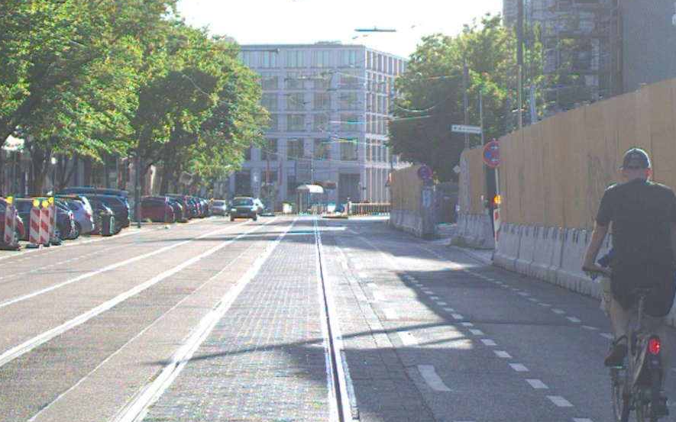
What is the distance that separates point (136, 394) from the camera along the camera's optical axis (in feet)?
63.5

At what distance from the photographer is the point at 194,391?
19566 mm

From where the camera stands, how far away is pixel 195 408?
711 inches

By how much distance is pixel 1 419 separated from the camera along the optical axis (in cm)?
1714

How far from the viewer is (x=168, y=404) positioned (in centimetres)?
1860

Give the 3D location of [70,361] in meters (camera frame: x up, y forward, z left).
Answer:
(-1.31, 23.03, 2.35)

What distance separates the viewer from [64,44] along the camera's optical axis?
73.2m

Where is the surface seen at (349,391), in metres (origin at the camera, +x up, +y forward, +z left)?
(-1.35, 19.76, -0.09)

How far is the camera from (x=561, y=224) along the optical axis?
51816 millimetres

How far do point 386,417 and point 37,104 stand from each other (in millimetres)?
57713

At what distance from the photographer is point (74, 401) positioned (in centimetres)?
1856

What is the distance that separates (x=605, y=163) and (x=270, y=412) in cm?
2578

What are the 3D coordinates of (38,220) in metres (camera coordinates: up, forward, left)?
(-0.27, 74.76, 8.54)

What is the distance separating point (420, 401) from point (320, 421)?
83.8 inches

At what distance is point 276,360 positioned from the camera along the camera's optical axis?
23.5 m
